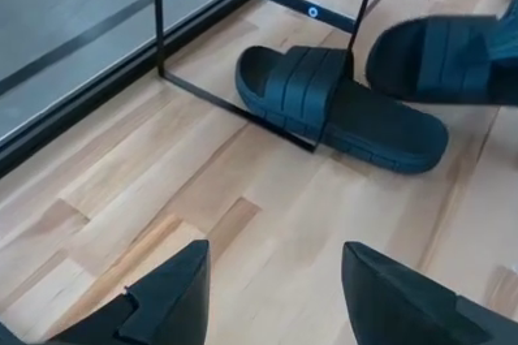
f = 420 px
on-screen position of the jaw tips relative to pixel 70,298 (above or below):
above
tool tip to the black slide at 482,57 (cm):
34.1
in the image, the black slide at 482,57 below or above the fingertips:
above
